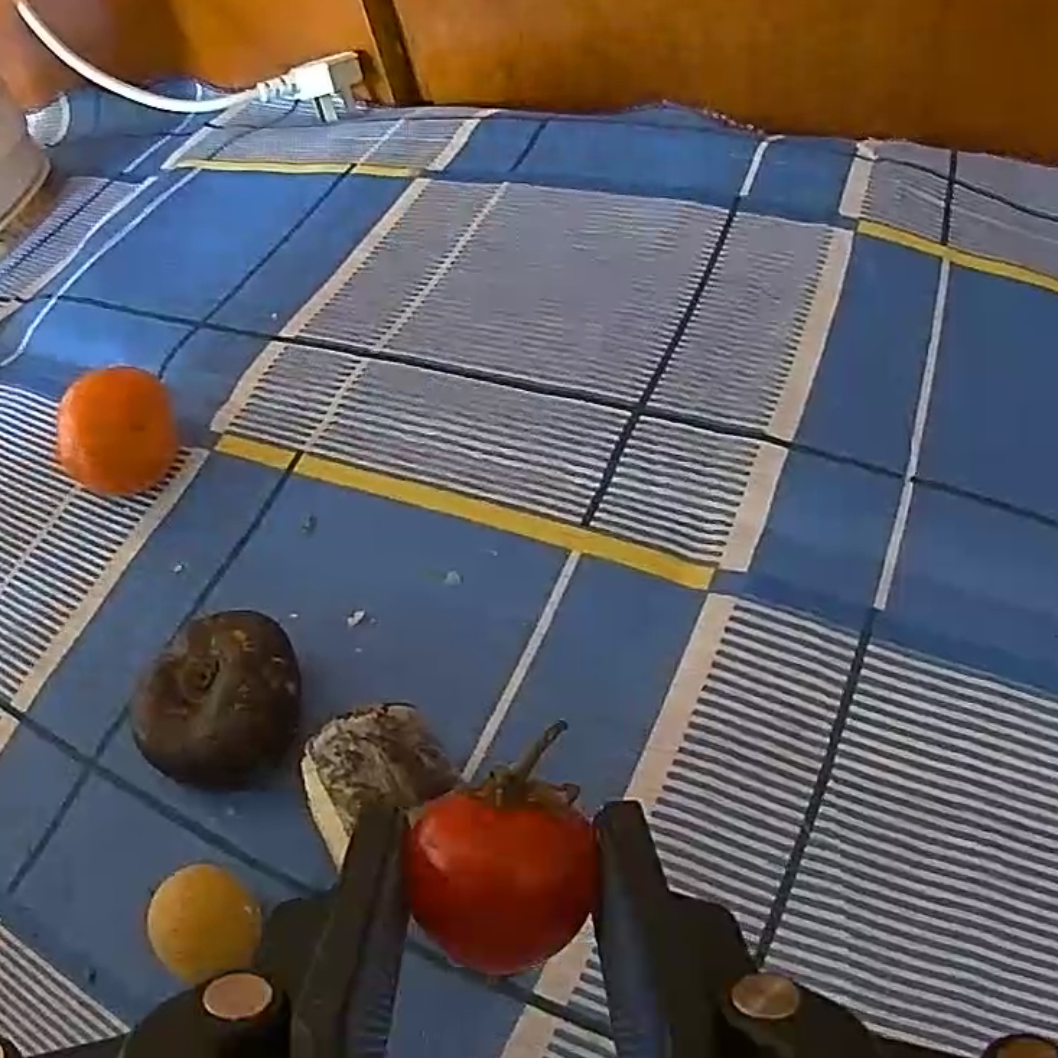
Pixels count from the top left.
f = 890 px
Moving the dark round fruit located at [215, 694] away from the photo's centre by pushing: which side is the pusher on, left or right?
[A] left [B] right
B
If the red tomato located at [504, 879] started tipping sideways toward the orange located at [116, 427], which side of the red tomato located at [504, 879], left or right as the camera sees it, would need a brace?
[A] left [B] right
A
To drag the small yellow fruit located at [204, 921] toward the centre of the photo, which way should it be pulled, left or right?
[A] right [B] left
A
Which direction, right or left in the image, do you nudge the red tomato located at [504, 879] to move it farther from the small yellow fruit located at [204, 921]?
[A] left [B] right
B
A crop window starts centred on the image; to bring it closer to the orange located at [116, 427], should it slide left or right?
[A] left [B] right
A
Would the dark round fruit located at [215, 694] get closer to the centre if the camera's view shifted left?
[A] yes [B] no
A
